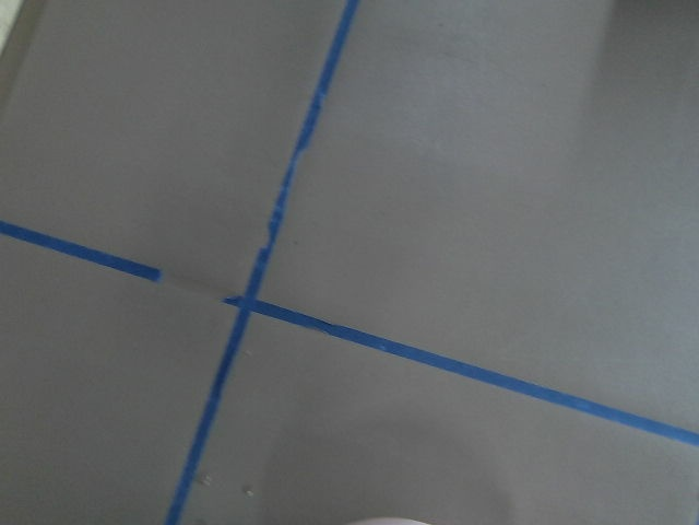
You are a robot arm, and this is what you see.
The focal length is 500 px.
Operator: Say the depth of pixel x=387, y=353.
Robot: 40.1 centimetres
Operator: How far does pixel x=569, y=61 lie from the point of view of this shot?
Robot: 41.4 centimetres
Operator: Say the depth of pixel x=218, y=456.
Robot: 39.2 centimetres
Operator: How far is pixel x=600, y=458 from where the picture was taken?
Robot: 40.3 centimetres
Operator: how far is pixel x=275, y=26 from pixel x=224, y=393 in real life
Robot: 29.6 centimetres
